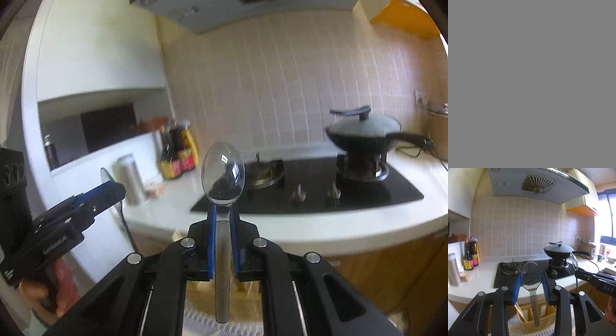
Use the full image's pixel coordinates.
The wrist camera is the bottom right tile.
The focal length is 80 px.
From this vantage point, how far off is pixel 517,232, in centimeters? About 84.6 centimeters.
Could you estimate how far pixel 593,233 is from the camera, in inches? About 41.6 inches.
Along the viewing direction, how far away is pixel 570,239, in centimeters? About 109.1 centimeters.
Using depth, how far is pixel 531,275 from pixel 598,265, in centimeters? About 98.1 centimeters.
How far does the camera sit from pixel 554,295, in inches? About 2.8 inches.
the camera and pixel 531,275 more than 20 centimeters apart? No.
